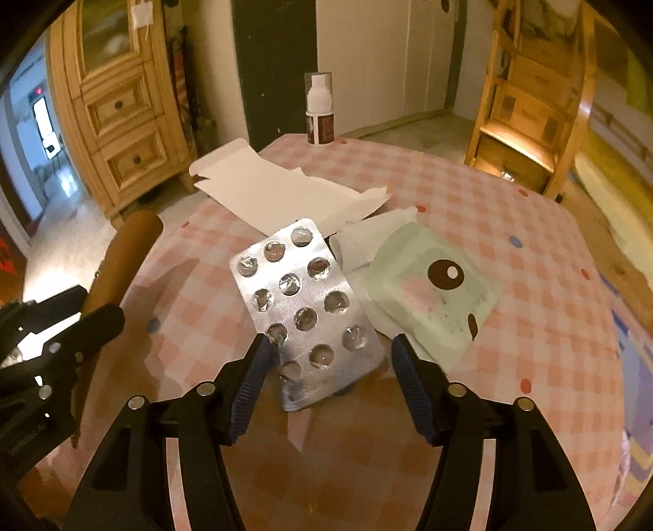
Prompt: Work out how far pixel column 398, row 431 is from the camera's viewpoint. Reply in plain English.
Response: The camera's distance to pixel column 398, row 431 comes out to 9.9 cm.

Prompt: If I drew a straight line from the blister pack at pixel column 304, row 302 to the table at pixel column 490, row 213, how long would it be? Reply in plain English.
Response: The vector from the blister pack at pixel column 304, row 302 to the table at pixel column 490, row 213 has a length of 19.8 cm.

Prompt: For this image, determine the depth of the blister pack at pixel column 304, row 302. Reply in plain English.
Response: Seen from the camera, the blister pack at pixel column 304, row 302 lies at a depth of 13.1 cm.

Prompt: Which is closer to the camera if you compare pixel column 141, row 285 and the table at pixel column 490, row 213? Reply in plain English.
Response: For pixel column 141, row 285 versus the table at pixel column 490, row 213, closer to the camera is pixel column 141, row 285.

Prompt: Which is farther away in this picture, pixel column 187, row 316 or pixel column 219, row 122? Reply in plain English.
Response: Of the two, pixel column 187, row 316 and pixel column 219, row 122, the farther is pixel column 219, row 122.

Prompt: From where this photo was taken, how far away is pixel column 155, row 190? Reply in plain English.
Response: The range from the camera to pixel column 155, row 190 is 102.8 cm.

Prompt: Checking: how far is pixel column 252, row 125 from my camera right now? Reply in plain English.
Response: Pixel column 252, row 125 lies at roughly 82.6 cm from the camera.

